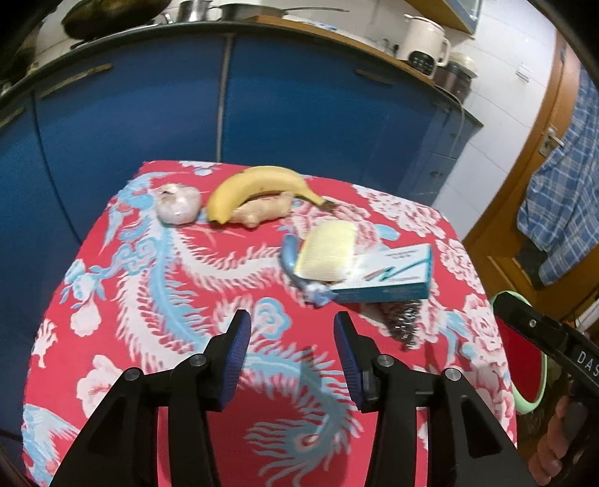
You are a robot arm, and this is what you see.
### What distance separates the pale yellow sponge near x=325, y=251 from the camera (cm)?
Around 21.2 centimetres.

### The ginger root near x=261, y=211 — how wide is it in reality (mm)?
Around 29 millimetres.

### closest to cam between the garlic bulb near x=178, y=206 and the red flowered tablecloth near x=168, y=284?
The red flowered tablecloth.

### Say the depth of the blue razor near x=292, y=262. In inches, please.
Around 8.6 inches.

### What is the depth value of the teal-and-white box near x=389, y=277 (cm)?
Around 17.5 centimetres.

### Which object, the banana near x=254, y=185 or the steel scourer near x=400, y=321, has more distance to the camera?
The banana.

